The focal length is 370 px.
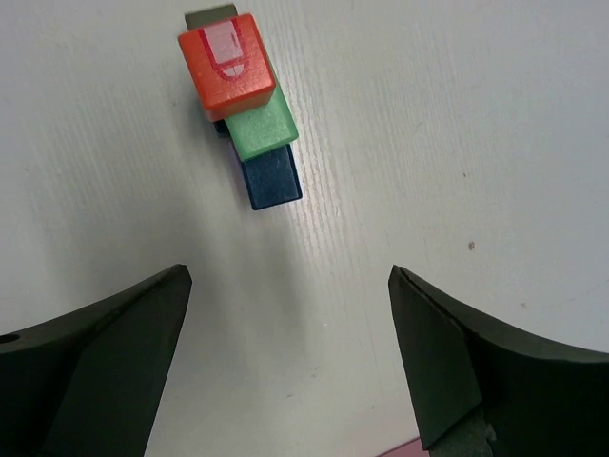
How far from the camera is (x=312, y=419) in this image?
0.283m

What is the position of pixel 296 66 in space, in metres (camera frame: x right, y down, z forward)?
(-0.006, -0.112, 0.247)

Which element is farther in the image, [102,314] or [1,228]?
[1,228]

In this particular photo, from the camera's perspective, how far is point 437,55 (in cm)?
26.5

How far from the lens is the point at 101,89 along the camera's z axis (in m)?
0.225

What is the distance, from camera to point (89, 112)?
22.6 cm

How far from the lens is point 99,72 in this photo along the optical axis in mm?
224

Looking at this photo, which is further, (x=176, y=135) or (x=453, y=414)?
(x=176, y=135)

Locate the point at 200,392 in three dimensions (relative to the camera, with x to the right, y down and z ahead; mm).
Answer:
(-74, 112, 263)

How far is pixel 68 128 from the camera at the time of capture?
0.225 meters

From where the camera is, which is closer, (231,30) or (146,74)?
(231,30)

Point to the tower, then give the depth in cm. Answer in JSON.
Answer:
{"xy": [243, 95], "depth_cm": 14.2}

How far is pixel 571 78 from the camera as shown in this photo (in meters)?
0.288

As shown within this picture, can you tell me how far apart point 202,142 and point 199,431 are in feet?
0.668

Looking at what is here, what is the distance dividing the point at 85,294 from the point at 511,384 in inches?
9.84

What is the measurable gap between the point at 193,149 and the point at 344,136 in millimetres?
102

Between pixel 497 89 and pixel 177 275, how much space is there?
0.877 feet

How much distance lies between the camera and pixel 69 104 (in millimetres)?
223
